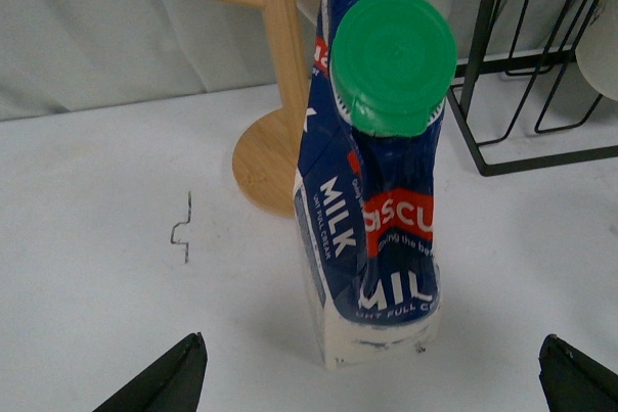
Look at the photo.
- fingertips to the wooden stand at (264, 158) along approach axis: 25.4 centimeters
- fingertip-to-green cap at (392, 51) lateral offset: Right 0.6 centimeters
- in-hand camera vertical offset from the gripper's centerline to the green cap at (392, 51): Up 6.3 centimeters
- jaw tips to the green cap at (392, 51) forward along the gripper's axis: 2.3 centimeters
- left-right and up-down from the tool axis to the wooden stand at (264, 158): Left 6.0 centimeters; down 3.3 centimeters
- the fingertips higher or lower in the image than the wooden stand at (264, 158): Lower
